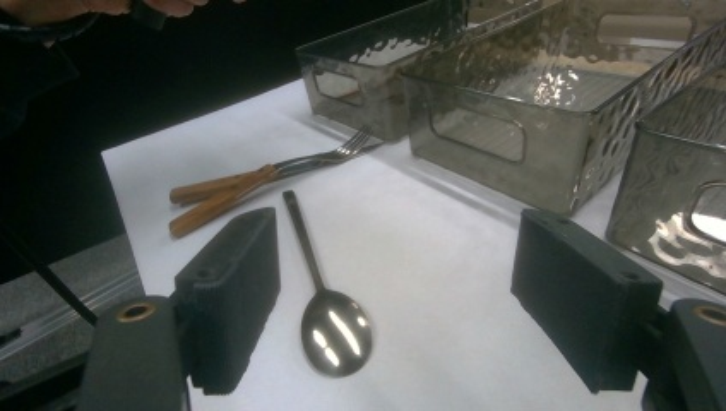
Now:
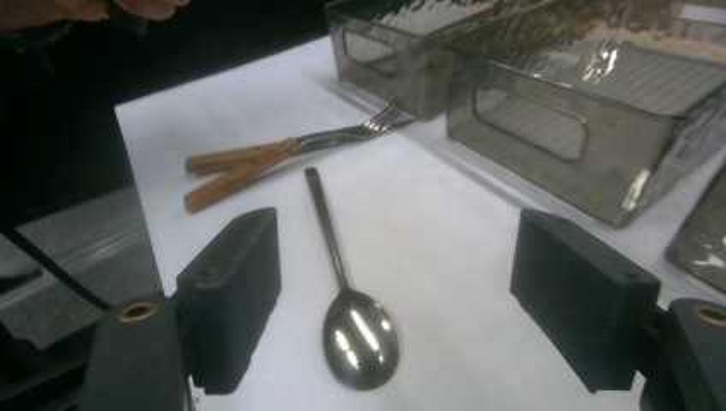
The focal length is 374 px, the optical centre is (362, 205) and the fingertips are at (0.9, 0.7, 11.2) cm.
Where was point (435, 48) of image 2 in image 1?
[394, 77]
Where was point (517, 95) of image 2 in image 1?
[466, 108]
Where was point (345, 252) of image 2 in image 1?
[321, 260]
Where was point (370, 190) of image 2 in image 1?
[343, 206]
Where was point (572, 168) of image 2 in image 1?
[521, 170]
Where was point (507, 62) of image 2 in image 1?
[459, 85]
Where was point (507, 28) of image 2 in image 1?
[457, 56]
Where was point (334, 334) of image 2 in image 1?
[312, 333]
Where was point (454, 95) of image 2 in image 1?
[415, 117]
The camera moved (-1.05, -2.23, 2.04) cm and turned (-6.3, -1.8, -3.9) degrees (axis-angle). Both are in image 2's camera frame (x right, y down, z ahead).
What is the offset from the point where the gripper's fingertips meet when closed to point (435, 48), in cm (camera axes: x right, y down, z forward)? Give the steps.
Same point in image 1: (394, 77)
Lens distortion: small
Without the rotation = (394, 77) rotated by (6.3, 1.8, 3.9) degrees = (418, 32)
Shift in x = 418 − 435 = -17 px
Pixels from centre = 418 − 362 = 56 px
Depth = (focal length × move right − pixels from centre × move ahead) ÷ shift = (374 × (-1.05) − 56 × 2.04) ÷ (-17) = (-392.7 − 114.24) ÷ (-17) = -506.94 ÷ (-17) = 29.8 cm
Right of the camera = (x − centre x) × depth ÷ focal length = (435 − 362) × 29.8 ÷ 374 = 5.8 cm
Down from the camera = (y − centre y) × depth ÷ focal length = (48 − 205) × 29.8 ÷ 374 = -12.5 cm
From the fingertips = (right, down, depth) − fingertips = (5.8, -12.5, 29.8) − (0.9, 0.7, 11.2) = (4.9, -13.2, 18.6) cm
Between the fingers? no
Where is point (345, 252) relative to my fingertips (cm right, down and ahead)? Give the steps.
Same point in image 1: (321, 260)
Lens distortion: small
Without the rotation = (321, 260) rotated by (6.3, 1.8, 3.9) degrees = (331, 216)
Shift in y = 216 − 252 = -36 px
Pixels from centre = 216 − 205 = 11 px
Depth = (focal length × move down − pixels from centre × move ahead) ÷ shift = (374 × (-2.23) − 11 × 2.04) ÷ (-36) = (-834.02 − 22.44) ÷ (-36) = -856.46 ÷ (-36) = 23.8 cm
Right of the camera = (x − centre x) × depth ÷ focal length = (345 − 362) × 23.8 ÷ 374 = -1.1 cm
Down from the camera = (y − centre y) × depth ÷ focal length = (252 − 205) × 23.8 ÷ 374 = 3.0 cm
From the fingertips = (right, down, depth) − fingertips = (-1.1, 3.0, 23.8) − (0.9, 0.7, 11.2) = (-2.0, 2.3, 12.6) cm
Between the fingers? no
